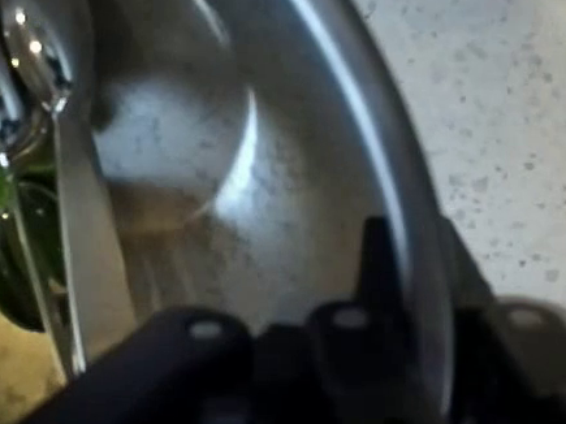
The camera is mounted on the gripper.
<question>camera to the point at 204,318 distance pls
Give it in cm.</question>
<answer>Depth: 12.5 cm.</answer>
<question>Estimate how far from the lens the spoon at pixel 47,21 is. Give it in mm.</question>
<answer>174 mm or so.</answer>
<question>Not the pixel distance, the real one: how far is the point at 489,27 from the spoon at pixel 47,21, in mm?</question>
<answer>approx 119 mm</answer>
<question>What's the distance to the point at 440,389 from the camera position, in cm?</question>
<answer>I'd estimate 13.7 cm.</answer>
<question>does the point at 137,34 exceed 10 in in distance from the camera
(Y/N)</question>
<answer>N</answer>
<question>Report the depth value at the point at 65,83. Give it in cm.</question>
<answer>Roughly 17.8 cm from the viewpoint.</answer>
